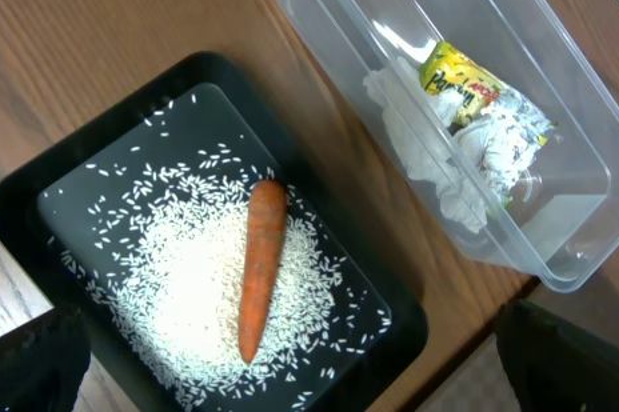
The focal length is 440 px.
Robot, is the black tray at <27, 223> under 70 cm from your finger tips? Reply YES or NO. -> YES
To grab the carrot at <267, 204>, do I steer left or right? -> Left
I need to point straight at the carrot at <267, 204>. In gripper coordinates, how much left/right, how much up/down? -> Left 0.015 m, down 0.085 m
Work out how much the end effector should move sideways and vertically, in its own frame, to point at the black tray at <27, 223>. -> Left 0.179 m, down 0.088 m
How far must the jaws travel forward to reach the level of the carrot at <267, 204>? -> 0.198 m
